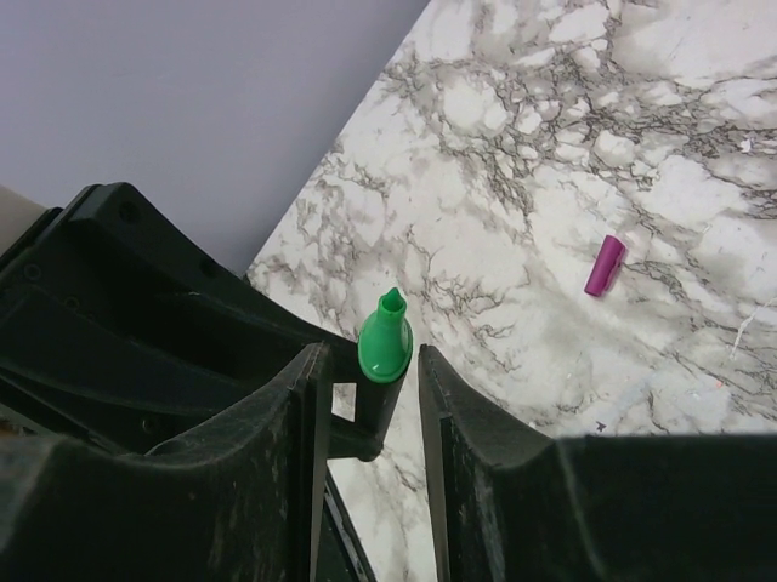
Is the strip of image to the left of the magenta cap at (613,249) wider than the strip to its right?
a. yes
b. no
a
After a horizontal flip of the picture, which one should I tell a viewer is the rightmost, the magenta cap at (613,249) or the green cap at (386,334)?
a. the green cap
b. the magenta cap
a
